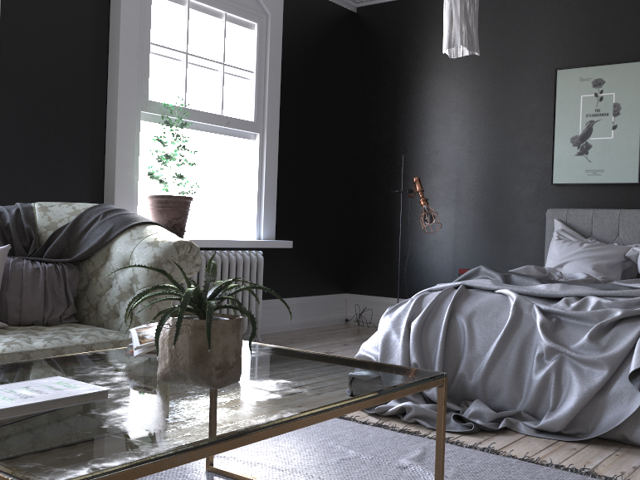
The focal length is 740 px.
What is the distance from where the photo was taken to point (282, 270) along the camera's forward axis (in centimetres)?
736

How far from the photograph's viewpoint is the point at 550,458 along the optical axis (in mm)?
3314

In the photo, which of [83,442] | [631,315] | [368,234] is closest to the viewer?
[83,442]

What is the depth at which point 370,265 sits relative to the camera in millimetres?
8046

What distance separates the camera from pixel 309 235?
768 centimetres

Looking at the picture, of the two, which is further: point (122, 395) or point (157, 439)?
point (122, 395)

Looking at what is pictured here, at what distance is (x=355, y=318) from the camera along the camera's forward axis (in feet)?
26.6

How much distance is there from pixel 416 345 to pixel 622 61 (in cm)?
367

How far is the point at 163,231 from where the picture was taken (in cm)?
428

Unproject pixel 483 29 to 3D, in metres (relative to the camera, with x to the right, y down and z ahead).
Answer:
(1.62, -2.09, 7.26)

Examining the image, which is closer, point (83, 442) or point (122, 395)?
point (83, 442)

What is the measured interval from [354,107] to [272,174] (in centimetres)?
171

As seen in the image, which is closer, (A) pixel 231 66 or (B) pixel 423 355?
(B) pixel 423 355

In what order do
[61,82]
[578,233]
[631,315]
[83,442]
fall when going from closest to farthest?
[83,442]
[631,315]
[61,82]
[578,233]

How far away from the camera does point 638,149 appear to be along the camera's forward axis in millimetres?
6290

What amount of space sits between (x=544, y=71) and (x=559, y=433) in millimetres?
4105

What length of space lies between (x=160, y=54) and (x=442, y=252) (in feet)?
11.1

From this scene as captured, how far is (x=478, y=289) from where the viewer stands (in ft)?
15.3

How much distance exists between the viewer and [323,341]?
677cm

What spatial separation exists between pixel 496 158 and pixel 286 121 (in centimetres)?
210

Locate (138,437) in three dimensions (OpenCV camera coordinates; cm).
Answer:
(-39, 42, 158)

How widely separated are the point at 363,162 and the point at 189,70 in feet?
8.35

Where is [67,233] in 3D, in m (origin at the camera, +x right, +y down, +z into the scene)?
(-1.46, -0.04, 4.32)
